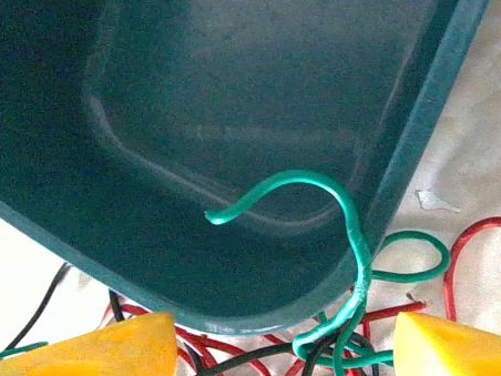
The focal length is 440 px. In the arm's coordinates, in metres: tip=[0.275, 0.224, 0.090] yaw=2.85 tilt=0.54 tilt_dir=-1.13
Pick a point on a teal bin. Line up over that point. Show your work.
Teal bin: pixel (143, 57)
Where the gripper would land: (309, 307)
Gap right in the picture ≈ -0.097 m
Gap up in the picture ≈ 0.079 m
Picture right, in the arm's axes = (cos(yaw), sin(yaw)) = (cos(2.85), sin(2.85)) = (-0.958, 0.287)
Picture up, in the arm's axes = (-sin(yaw), cos(yaw)) = (-0.287, -0.958)
Move = gap right × picture right + gap up × picture up = -0.097 × (-0.958, 0.287) + 0.079 × (-0.287, -0.958) = (0.070, -0.104) m
Target = tip + move = (0.275, 0.224) + (0.070, -0.104) = (0.345, 0.120) m
Length of the move = √(0.070² + (-0.104)²) = 0.125 m
Already lined up (within 0.02 m)? 0.125 ≥ 0.02, so no
